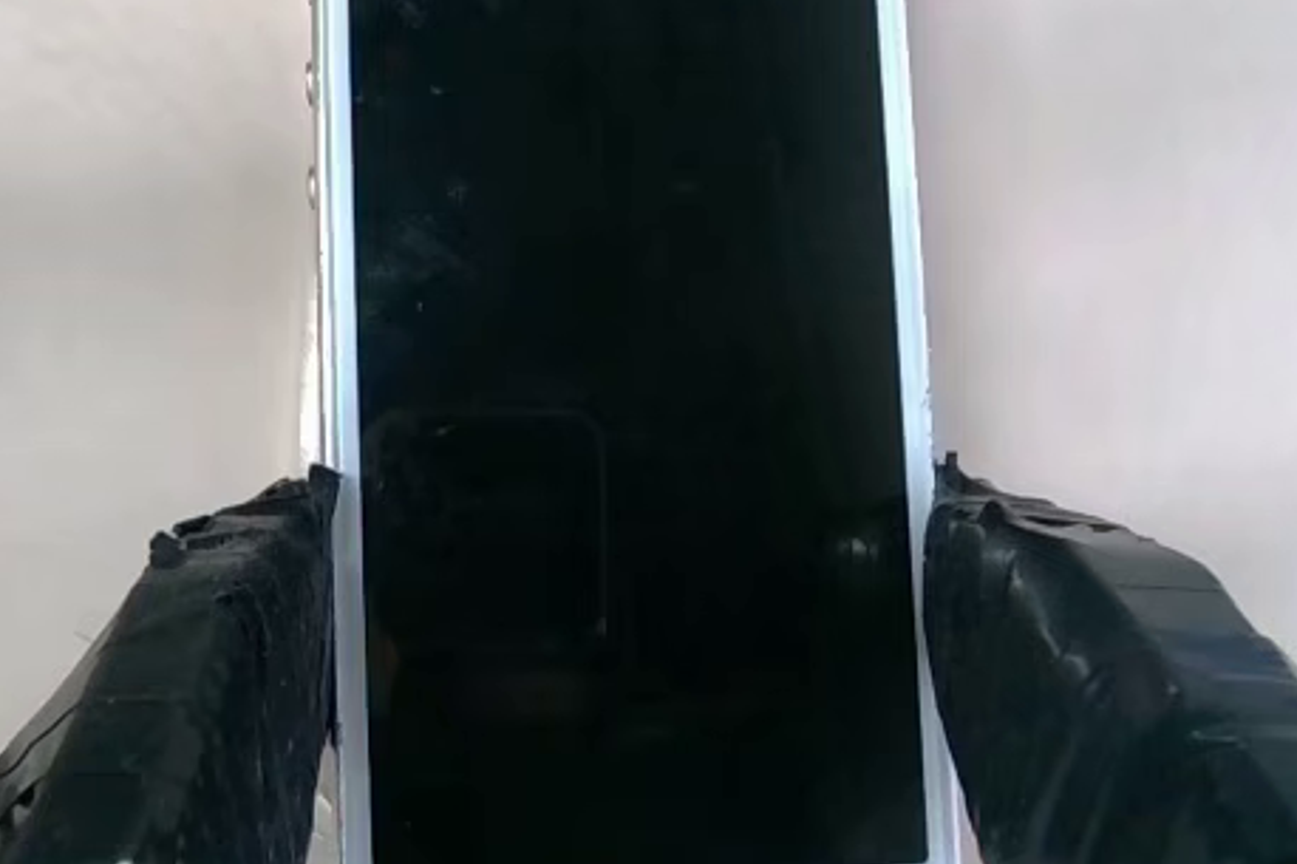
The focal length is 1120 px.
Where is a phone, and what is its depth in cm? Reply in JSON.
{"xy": [618, 378], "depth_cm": 10.0}
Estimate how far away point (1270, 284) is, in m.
0.12
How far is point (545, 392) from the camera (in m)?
0.10
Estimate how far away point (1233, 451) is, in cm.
11.7
